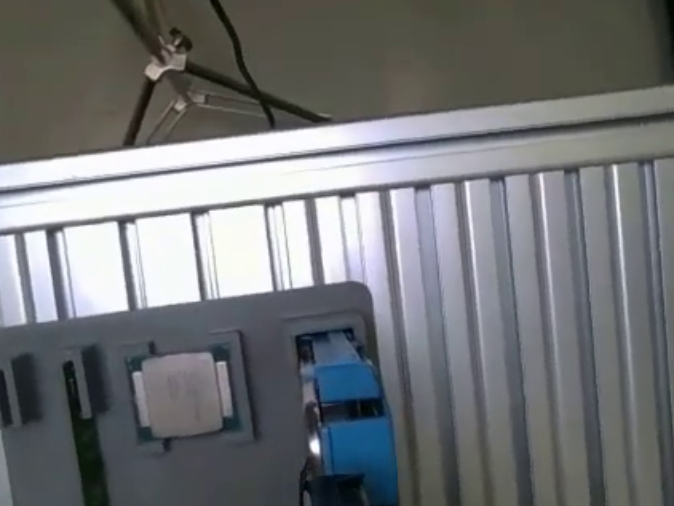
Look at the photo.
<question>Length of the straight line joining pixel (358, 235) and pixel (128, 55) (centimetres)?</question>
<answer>96.1</answer>
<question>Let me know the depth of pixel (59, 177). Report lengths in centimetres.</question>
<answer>32.7</answer>
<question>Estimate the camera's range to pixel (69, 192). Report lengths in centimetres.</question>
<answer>32.9</answer>
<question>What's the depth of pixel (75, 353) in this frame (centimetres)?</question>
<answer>29.8</answer>
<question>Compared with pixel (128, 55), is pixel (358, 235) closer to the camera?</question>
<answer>yes</answer>
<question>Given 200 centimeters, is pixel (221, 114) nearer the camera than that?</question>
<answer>yes</answer>
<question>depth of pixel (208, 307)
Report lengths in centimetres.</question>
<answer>32.6</answer>
